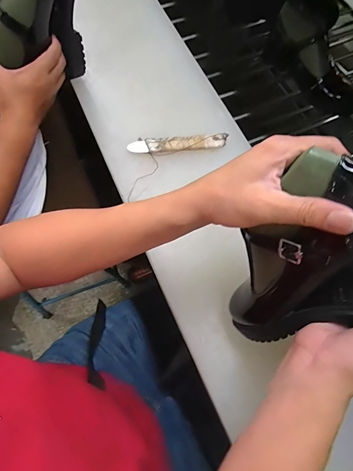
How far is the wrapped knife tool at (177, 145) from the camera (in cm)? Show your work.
Opposite edges: (127, 148), (226, 141)
True span across the line of sight: about 17.0 cm
Apparent span = sqrt((226 - 127)^2 + (148 - 141)^2) = 99 px
Focal length: about 310 px
Depth = focal length * true span / apparent span = 310 * 17.0 / 99 = 53.2 cm
